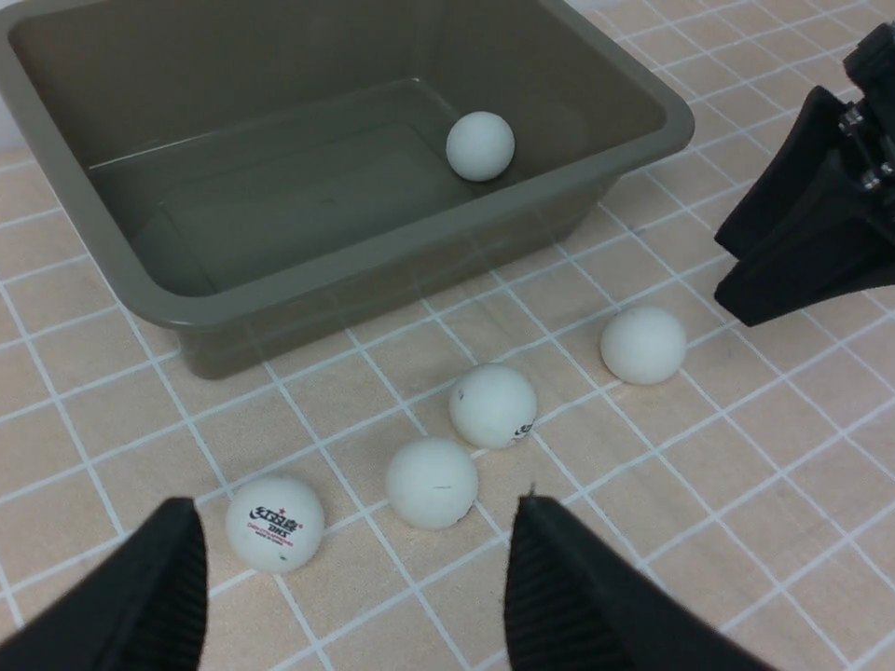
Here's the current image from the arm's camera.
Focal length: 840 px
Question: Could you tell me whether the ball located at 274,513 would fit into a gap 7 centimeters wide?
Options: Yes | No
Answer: Yes

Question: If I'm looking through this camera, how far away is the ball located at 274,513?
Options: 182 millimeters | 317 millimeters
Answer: 317 millimeters

